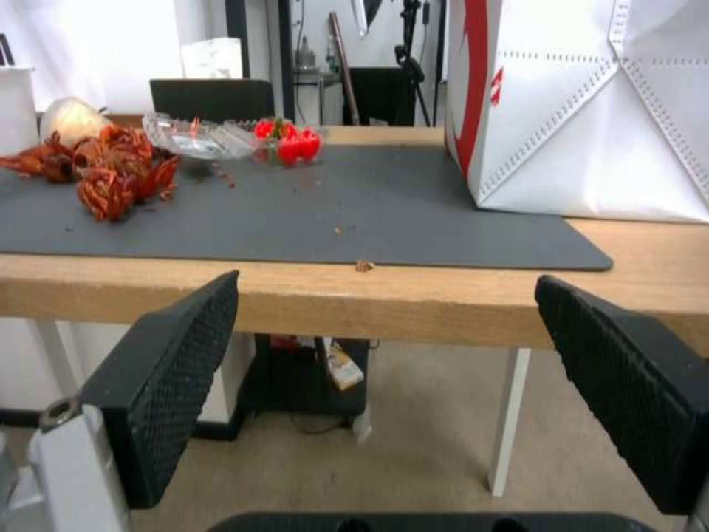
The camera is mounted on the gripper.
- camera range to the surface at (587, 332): 95 millimeters.
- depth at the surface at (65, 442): 61 millimeters.
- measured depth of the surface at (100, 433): 64 millimeters.
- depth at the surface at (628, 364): 80 millimeters.
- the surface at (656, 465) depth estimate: 74 millimeters.
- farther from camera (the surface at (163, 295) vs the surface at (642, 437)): The surface at (163, 295).
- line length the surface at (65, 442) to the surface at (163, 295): 169 millimeters.
